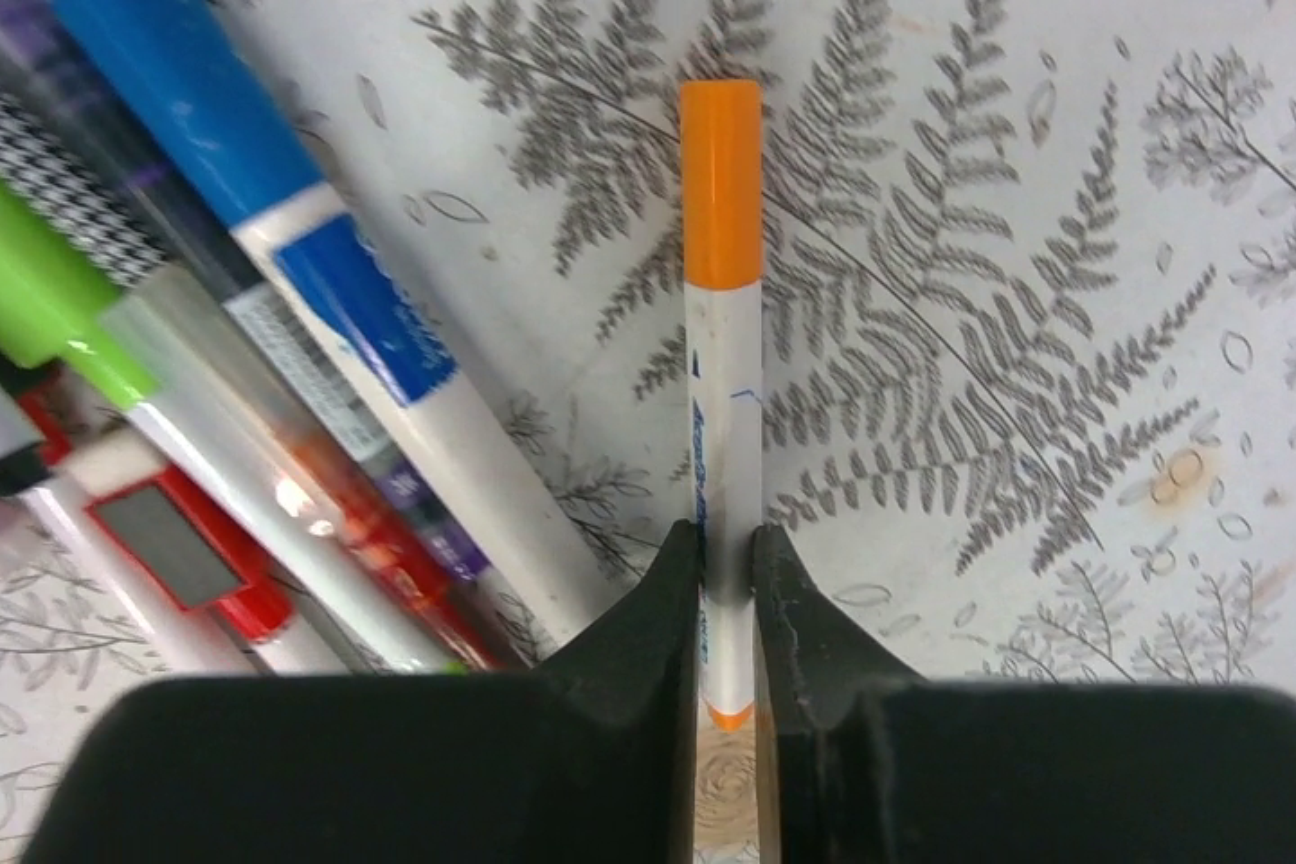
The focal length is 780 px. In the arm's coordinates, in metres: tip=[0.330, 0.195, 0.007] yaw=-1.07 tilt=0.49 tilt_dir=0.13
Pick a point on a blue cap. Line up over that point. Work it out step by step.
Blue cap: pixel (152, 40)
Going straight down, the gripper lands at: (726, 525)
Offset right in the image ≈ -0.072 m
Offset up in the image ≈ 0.085 m
Image right, in the arm's axes = (cos(yaw), sin(yaw)) = (cos(-1.07), sin(-1.07)) = (0.480, -0.877)
Image up, in the arm's axes = (-sin(yaw), cos(yaw)) = (0.877, 0.480)
Move = offset right × image right + offset up × image up = -0.072 × (0.480, -0.877) + 0.085 × (0.877, 0.480) = (0.040, 0.104) m
Goal = tip + move = (0.330, 0.195) + (0.040, 0.104) = (0.370, 0.299) m
Length of the move = √(0.040² + 0.104²) = 0.111 m
Lined up before moving (within 0.02 m)? 0.111 ≥ 0.02, so no
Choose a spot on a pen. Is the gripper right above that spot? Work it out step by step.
Pen: pixel (719, 103)
Going straight down, the gripper lands at: (726, 525)
Offset right in the image ≈ -0.003 m
Offset up in the image ≈ 0.077 m
Image right, in the arm's axes = (cos(yaw), sin(yaw)) = (cos(-1.07), sin(-1.07)) = (0.480, -0.877)
Image up, in the arm's axes = (-sin(yaw), cos(yaw)) = (0.877, 0.480)
Move = offset right × image right + offset up × image up = -0.003 × (0.480, -0.877) + 0.077 × (0.877, 0.480) = (0.066, 0.040) m
Goal = tip + move = (0.330, 0.195) + (0.066, 0.040) = (0.396, 0.235) m
Length of the move = √(0.066² + 0.040²) = 0.077 m
Lined up (within 0.02 m)? 0.077 ≥ 0.02, so no
